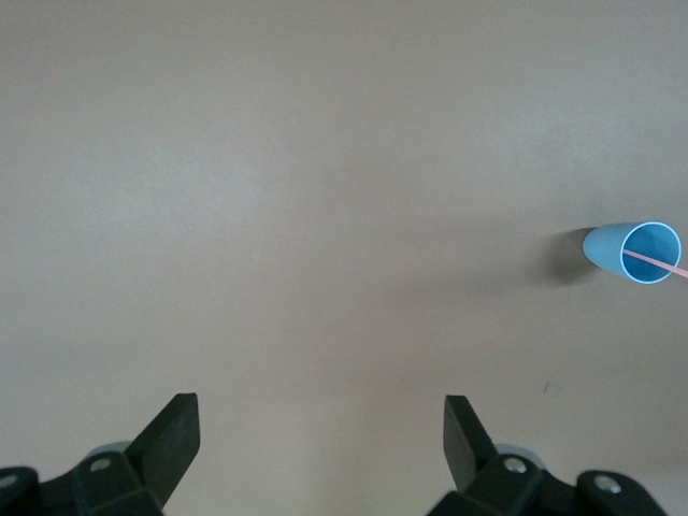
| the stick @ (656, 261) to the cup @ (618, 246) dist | 4 centimeters |
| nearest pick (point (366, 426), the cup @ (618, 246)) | The cup @ (618, 246) |
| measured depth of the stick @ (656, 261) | 51 centimeters |
